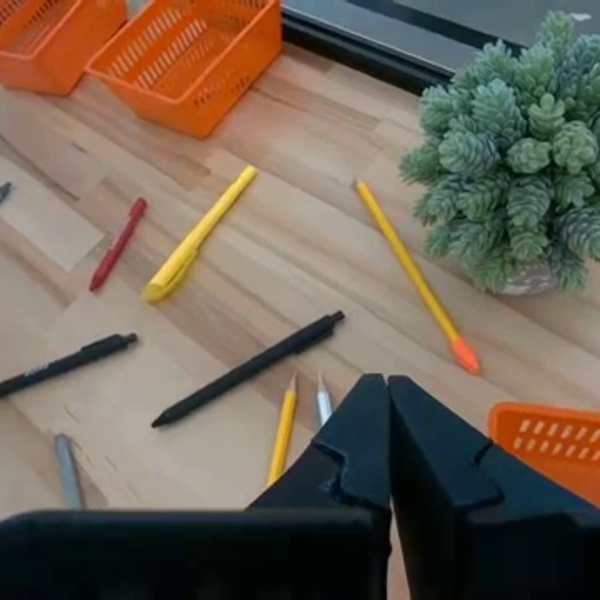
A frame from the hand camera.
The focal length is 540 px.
**Question:** Does the left side of the frame lie nearer to the red crayon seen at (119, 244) than the right side does?
**Answer:** yes

**Question:** Sideways bump of the red crayon with the gripper: trailing edge is left or right, camera view?
**Answer:** right

